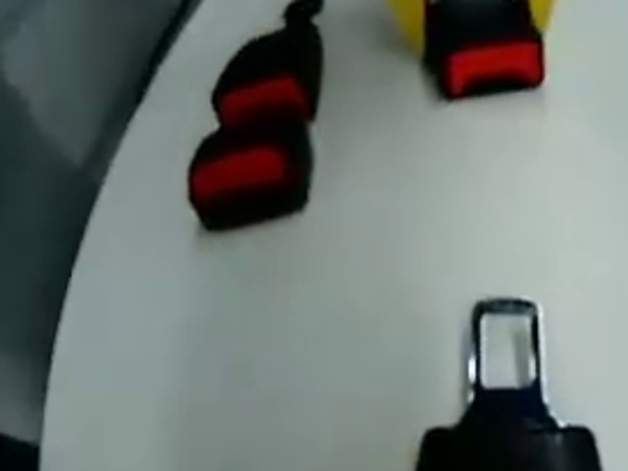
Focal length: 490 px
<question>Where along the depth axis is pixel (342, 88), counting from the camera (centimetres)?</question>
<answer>~25.1 centimeters.</answer>
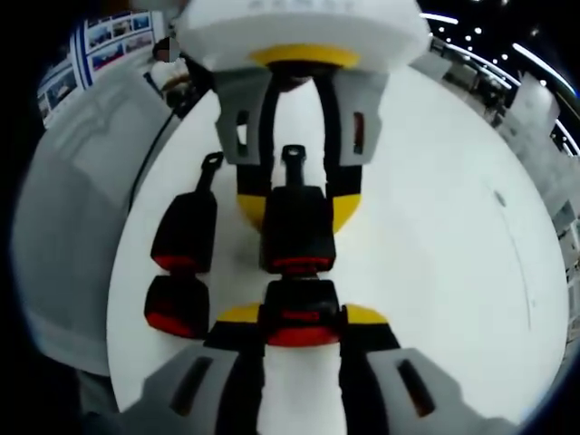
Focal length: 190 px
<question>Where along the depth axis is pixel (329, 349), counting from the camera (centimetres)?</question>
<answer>~11.8 centimeters.</answer>
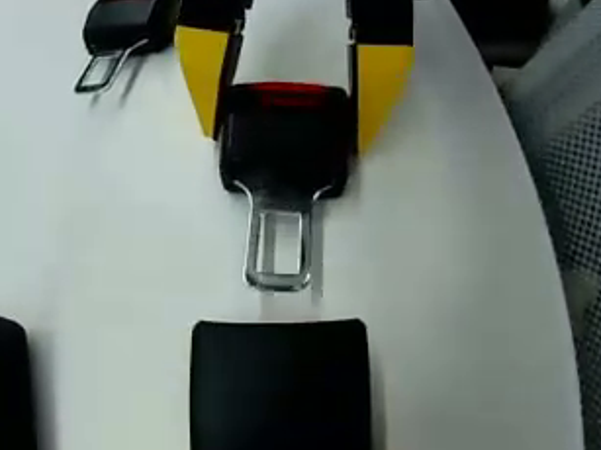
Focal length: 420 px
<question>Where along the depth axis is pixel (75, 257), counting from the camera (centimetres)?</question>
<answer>~15.5 centimeters.</answer>
